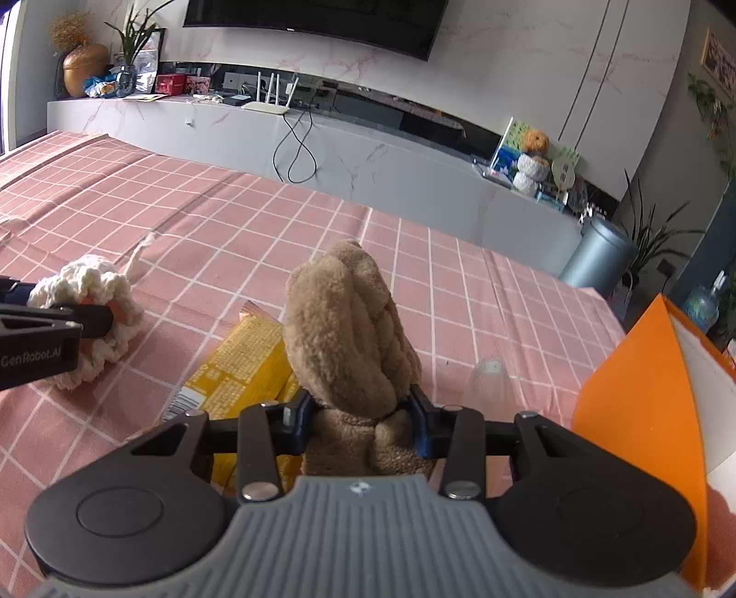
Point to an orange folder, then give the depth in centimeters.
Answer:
[644,414], 13.2 centimeters

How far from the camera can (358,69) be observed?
126.3cm

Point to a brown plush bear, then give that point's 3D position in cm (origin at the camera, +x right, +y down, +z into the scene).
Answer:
(349, 322), at (-0.4, 0.4, 10.6)

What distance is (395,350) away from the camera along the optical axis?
0.382 feet

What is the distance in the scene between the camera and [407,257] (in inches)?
13.82

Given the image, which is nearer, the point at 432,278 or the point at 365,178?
the point at 432,278

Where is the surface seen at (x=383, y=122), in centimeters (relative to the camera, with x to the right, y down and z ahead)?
(9.0, -85.1, 140.6)

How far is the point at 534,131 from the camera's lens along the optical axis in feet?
4.041

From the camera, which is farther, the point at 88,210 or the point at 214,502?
the point at 88,210

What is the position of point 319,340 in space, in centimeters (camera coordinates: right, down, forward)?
(-1.3, 0.9, 9.9)

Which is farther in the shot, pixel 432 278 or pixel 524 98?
pixel 524 98

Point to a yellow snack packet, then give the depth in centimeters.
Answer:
(244, 364), 16.7 centimeters

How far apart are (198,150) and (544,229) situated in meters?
1.576

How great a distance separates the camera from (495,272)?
15.13 inches

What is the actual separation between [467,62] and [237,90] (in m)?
1.090

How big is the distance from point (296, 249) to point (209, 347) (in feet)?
0.451

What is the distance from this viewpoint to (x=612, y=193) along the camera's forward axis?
1.351 m

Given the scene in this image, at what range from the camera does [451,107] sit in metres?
1.306

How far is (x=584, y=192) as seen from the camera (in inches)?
53.16

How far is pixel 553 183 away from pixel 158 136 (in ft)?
6.092
